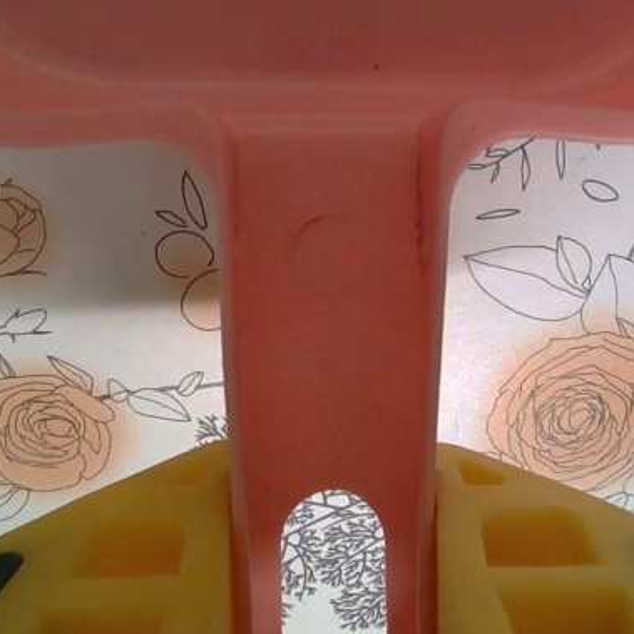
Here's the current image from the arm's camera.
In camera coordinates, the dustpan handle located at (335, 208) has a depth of 73 millimetres.
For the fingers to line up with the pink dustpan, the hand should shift 1 millimetre left.
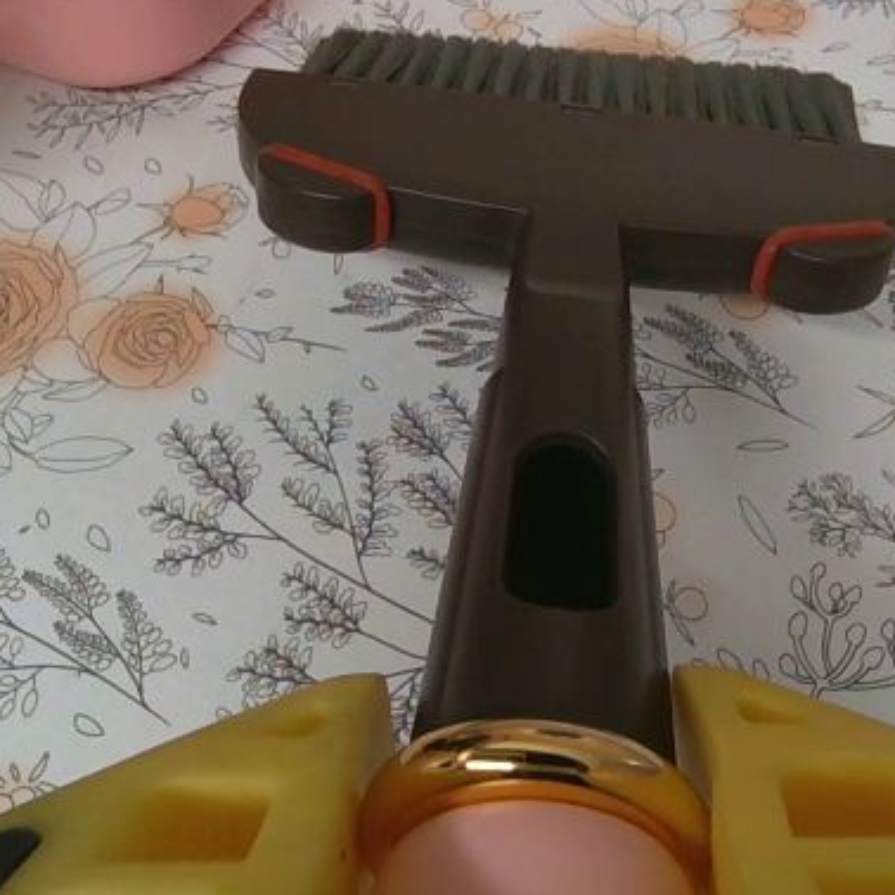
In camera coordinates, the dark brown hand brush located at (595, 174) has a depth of 171 millimetres.
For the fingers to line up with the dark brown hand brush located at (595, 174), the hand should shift 15 millimetres right.
